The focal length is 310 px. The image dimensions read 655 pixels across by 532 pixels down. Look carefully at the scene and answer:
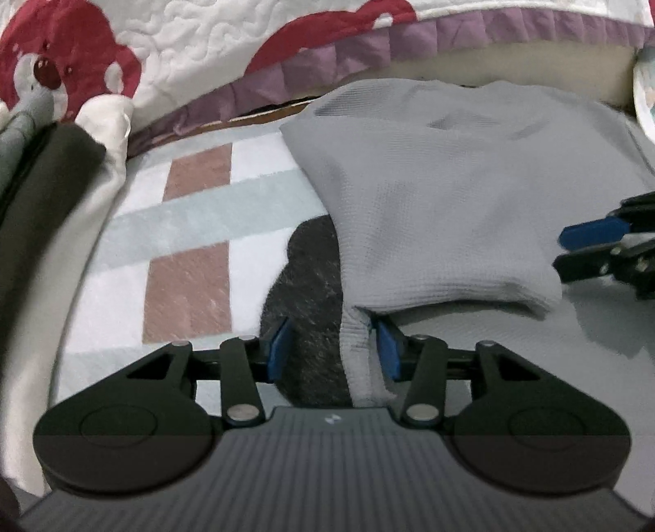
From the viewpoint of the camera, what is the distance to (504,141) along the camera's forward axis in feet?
0.833

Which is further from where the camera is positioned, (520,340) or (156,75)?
(156,75)

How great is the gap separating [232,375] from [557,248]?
0.224 meters

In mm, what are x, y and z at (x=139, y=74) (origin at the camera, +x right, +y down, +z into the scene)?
(-208, -196, 242)

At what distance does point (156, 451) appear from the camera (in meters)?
0.042

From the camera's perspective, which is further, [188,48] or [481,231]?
[188,48]

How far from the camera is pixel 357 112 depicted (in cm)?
27.2

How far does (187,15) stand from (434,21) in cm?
25.8

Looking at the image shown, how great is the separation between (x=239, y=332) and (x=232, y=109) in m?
0.257

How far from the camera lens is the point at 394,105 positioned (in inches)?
10.83

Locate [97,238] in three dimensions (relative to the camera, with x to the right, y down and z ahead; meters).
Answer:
(-0.222, -0.015, 0.229)

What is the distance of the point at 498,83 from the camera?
0.317 metres

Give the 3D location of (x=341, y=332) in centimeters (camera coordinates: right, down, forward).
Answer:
(0.5, 3.9, 14.7)

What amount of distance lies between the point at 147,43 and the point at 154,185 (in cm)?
15.8

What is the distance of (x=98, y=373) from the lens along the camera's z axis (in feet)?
0.522

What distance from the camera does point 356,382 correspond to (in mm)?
142

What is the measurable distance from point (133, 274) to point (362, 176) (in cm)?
19.0

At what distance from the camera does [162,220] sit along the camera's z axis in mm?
234

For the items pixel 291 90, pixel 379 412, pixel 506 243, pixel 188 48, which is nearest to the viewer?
pixel 379 412

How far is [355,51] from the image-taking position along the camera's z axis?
275mm

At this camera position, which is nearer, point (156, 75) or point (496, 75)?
point (156, 75)

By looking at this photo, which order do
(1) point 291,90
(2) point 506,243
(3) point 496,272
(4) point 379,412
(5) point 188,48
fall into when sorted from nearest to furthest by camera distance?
(4) point 379,412 → (3) point 496,272 → (2) point 506,243 → (5) point 188,48 → (1) point 291,90

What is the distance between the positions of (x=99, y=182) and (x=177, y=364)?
0.252m
